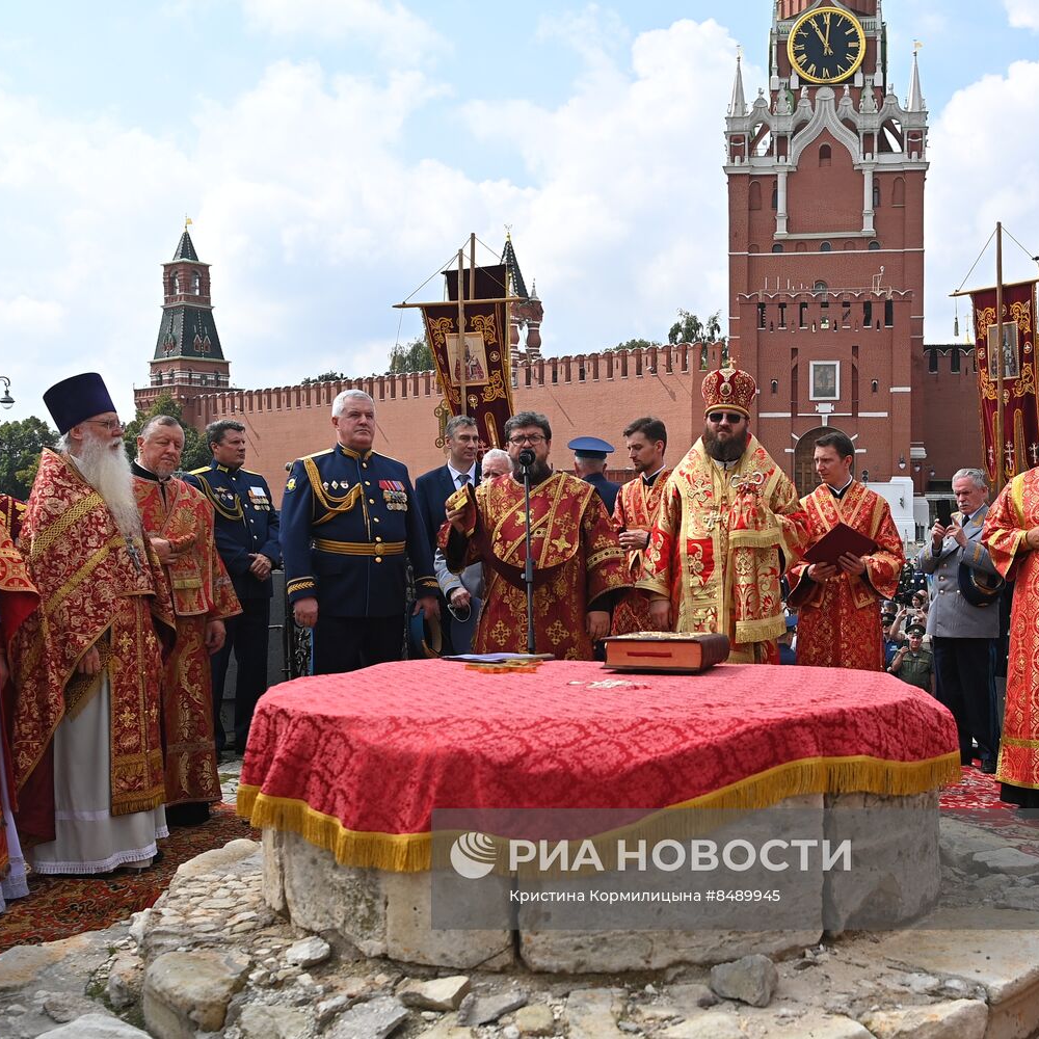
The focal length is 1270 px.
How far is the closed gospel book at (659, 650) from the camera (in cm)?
406.2
